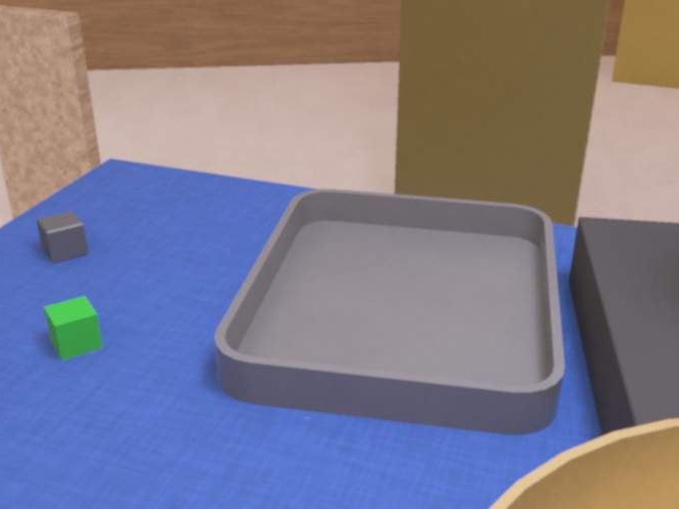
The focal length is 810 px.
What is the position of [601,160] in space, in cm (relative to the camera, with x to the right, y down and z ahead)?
(81.1, -29.2, 248.8)

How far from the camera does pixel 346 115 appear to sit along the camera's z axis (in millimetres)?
2837

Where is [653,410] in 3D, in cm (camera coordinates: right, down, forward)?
(12.8, 6.4, 32.8)

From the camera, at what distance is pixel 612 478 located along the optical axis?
0.719ft

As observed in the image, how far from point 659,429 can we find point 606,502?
2.6 centimetres

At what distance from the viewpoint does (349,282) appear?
50.4 cm

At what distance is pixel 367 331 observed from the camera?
1.496ft

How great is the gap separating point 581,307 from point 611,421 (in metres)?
0.106

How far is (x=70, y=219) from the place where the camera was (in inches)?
20.99

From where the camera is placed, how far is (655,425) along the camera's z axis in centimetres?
21.7

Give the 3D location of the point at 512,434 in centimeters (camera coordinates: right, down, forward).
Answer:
(8.3, 8.6, 38.4)

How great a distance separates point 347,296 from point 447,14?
3.762 ft

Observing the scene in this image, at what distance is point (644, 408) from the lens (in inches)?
12.96

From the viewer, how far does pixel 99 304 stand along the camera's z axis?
48.7cm

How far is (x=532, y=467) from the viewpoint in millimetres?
366

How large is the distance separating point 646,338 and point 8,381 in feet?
1.039
